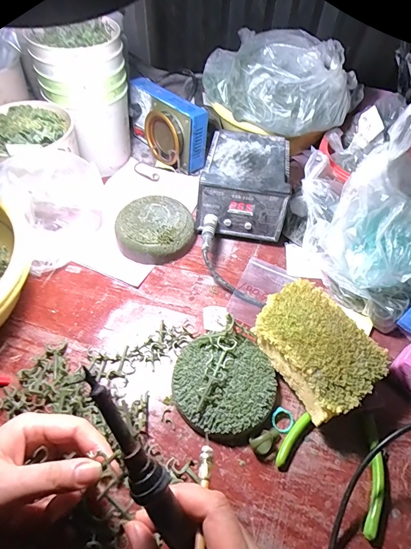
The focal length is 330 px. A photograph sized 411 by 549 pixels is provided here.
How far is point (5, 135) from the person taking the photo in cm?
39.1

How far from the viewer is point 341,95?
45.8 cm

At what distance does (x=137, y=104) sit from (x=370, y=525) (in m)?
0.60

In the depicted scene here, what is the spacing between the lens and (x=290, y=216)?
461 mm

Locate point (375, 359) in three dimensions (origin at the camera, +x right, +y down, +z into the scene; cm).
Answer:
(16.9, 8.4, 33.0)

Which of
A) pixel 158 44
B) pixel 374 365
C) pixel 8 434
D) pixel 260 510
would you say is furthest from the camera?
pixel 158 44

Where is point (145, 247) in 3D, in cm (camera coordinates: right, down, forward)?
(-7.7, -3.5, 42.6)

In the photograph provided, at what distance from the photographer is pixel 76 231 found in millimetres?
466

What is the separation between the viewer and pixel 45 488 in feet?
0.72

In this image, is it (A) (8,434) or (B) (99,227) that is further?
(B) (99,227)

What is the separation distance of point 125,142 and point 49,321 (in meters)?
0.30

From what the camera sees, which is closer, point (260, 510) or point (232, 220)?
point (260, 510)

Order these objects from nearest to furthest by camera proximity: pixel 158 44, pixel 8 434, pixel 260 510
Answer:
pixel 8 434 < pixel 260 510 < pixel 158 44

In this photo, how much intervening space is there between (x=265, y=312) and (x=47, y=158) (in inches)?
11.79

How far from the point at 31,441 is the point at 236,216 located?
0.33 m

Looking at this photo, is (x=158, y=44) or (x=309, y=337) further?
(x=158, y=44)

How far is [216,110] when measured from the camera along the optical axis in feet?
1.82

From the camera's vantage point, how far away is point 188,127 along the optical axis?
0.49m

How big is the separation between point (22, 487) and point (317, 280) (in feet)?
1.22

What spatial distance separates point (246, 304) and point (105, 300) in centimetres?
17.5

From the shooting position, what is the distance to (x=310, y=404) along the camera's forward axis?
0.32 meters

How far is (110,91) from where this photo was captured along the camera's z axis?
17.24 inches

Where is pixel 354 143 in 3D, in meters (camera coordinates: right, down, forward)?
(0.213, -0.188, 0.479)
